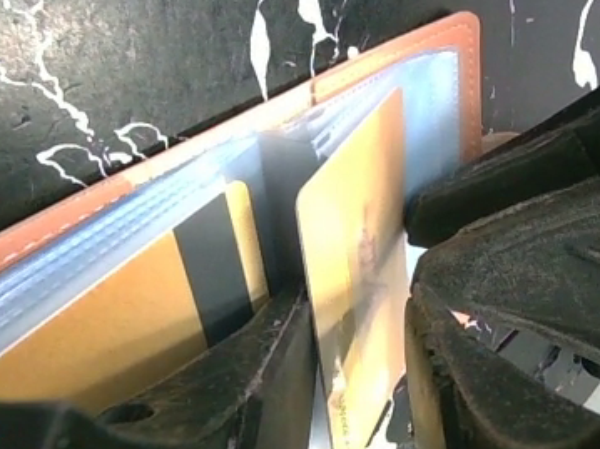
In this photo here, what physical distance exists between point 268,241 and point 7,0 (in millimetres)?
60

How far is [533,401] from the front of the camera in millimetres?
79

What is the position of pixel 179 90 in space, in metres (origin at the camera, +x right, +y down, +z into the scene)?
(-0.020, -0.023, 0.115)

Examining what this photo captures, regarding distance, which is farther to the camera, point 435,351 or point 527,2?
point 527,2

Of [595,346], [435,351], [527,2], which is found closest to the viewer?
[435,351]

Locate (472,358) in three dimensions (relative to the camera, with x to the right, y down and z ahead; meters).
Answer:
(0.026, 0.020, 0.096)

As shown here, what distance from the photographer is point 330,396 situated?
5.68 inches

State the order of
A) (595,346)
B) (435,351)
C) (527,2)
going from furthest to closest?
(527,2)
(595,346)
(435,351)

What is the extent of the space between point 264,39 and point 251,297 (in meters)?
0.049

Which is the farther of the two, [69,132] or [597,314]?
[597,314]

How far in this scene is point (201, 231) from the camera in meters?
0.114

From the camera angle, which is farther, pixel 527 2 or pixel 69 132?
pixel 527 2

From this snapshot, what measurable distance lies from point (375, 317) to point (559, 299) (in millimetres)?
44

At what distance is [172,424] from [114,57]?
0.059 metres

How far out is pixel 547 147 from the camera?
154 millimetres

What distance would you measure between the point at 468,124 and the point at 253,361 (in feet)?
0.344

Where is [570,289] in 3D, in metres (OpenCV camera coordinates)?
(0.059, 0.014, 0.139)

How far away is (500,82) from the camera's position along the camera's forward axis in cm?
19.2

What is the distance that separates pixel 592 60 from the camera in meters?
0.235

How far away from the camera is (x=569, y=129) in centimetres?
15.2

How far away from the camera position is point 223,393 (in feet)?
0.280

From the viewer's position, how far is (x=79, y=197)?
0.353 feet

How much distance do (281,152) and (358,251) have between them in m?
0.034
